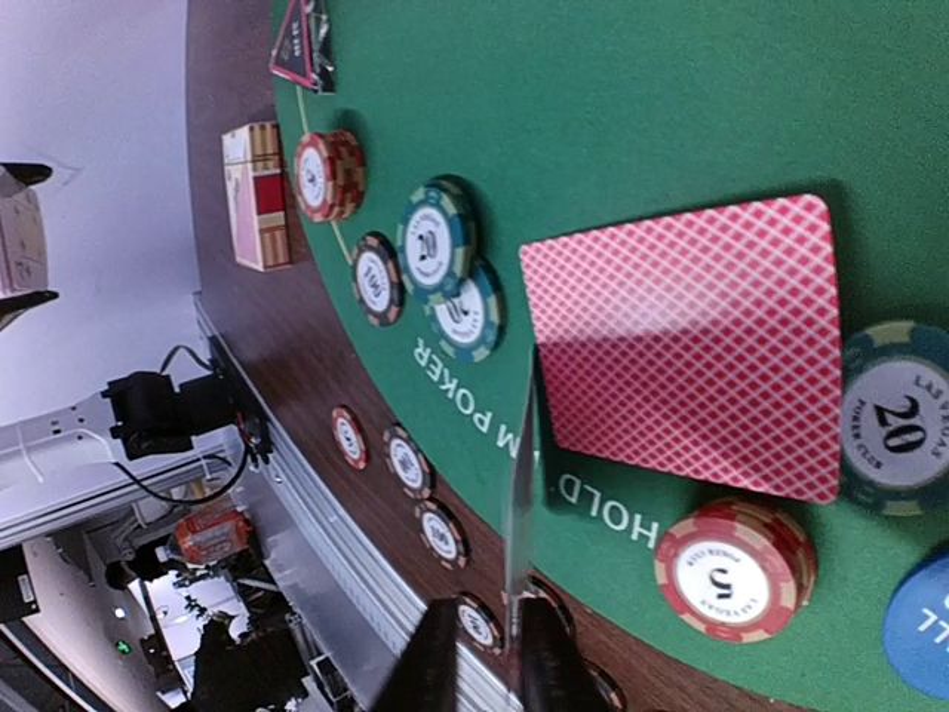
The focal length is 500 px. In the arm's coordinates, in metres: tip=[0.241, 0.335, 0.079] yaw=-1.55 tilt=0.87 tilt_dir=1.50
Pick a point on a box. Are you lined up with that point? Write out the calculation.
Box: at (252, 147)
Where the gripper would land, going straight down: (660, 498)
Gap right in the picture ~ -0.252 m
Gap up in the picture ~ 0.112 m
Picture right, in the arm's axes = (cos(yaw), sin(yaw)) = (cos(-1.55), sin(-1.55)) = (0.021, -1.000)
Picture up, in the arm's axes = (-sin(yaw), cos(yaw)) = (1.000, 0.021)
Move = gap right * picture right + gap up * picture up = -0.252 * (0.021, -1.000) + 0.112 * (1.000, 0.021) = (0.107, 0.254) m
Goal = tip + move = (0.241, 0.335) + (0.107, 0.254) = (0.348, 0.589) m
Distance to move = sqrt(0.107**2 + 0.254**2) = 0.276 m
Lined up (within 0.02 m)? 0.276 >= 0.02, so no
